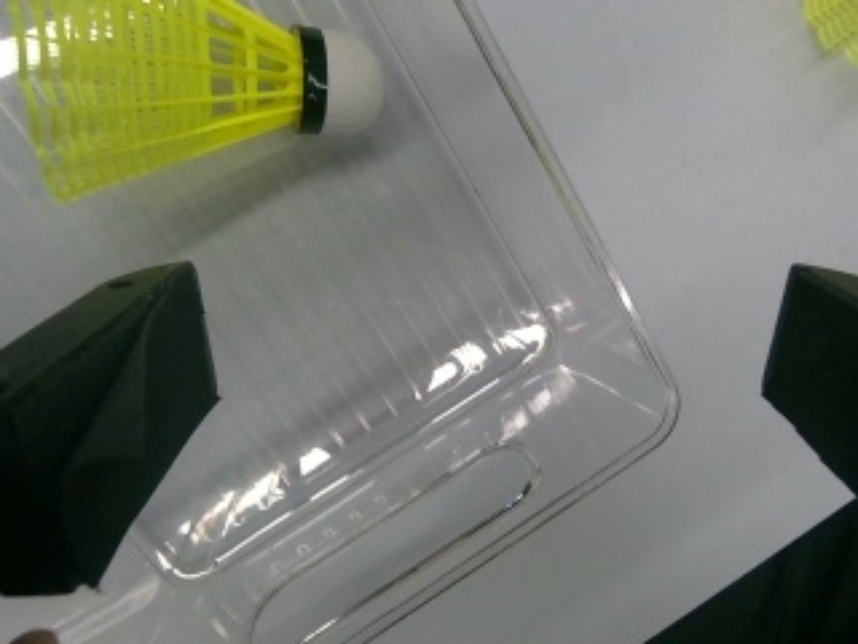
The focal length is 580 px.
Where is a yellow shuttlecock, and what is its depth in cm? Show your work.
Pixel: (156, 79)
Edges: (25, 101), (373, 61)
Size in pixels = √((373 - 25)² + (101 - 61)²) = 350 px
True size ≈ 7.6 cm
Depth = focal length · true size / size in pixels = 580 · 7.6 / 350 = 12.6 cm
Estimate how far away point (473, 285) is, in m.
0.192
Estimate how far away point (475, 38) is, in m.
0.177
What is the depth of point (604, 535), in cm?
22.2
